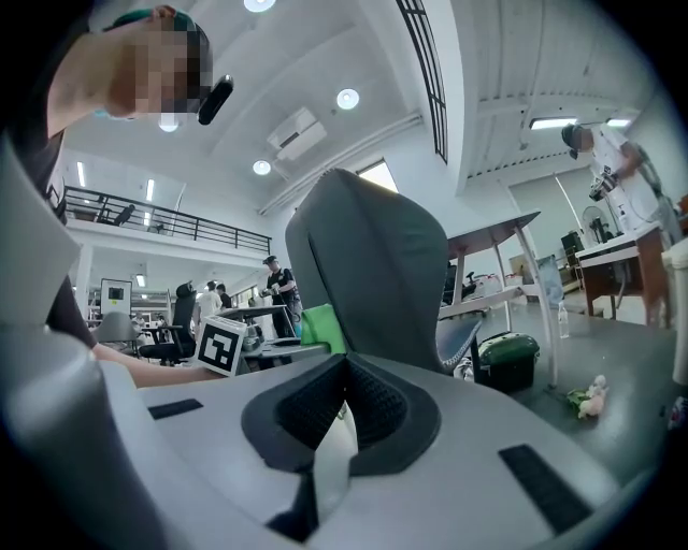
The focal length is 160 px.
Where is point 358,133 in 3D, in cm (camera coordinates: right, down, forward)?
(40.1, -422.6, 401.6)

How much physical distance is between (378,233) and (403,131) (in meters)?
5.560

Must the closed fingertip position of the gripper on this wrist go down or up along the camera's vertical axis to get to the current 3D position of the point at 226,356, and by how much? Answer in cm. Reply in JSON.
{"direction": "down", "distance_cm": 5.3}

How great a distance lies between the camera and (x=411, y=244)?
0.792 feet

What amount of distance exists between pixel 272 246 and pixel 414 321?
20.928ft

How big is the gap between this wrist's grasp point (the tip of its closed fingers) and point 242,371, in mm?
170

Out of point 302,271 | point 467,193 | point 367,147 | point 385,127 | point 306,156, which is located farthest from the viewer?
point 306,156

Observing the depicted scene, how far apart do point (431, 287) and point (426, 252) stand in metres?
0.054

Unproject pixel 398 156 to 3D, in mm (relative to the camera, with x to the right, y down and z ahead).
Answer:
(1463, -3240, 3809)

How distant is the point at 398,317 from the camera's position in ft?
0.799

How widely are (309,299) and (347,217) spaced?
249 mm

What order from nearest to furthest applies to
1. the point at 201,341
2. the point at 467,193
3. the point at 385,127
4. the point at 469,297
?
the point at 201,341
the point at 469,297
the point at 467,193
the point at 385,127

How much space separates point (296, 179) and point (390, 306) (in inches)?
243.55

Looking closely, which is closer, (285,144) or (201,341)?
(201,341)

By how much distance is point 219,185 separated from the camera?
431.4cm

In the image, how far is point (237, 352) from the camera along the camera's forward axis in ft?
0.568

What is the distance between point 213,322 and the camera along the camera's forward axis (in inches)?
6.89

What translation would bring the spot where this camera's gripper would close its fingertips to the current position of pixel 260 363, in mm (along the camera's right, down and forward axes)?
(-108, 69, 83)

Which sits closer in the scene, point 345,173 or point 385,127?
point 345,173

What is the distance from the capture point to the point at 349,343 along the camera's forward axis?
339 millimetres

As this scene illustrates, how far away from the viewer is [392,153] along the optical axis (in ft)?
12.769

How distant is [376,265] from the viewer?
0.254 meters

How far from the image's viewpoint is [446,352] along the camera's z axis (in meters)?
0.273

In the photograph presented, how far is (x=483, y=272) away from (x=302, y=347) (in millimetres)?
3830

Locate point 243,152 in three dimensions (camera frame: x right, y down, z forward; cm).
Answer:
(-337.9, -404.6, 413.8)

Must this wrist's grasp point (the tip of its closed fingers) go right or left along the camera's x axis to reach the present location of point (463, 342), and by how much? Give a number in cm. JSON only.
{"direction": "right", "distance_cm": 27.4}

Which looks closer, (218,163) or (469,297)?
(469,297)
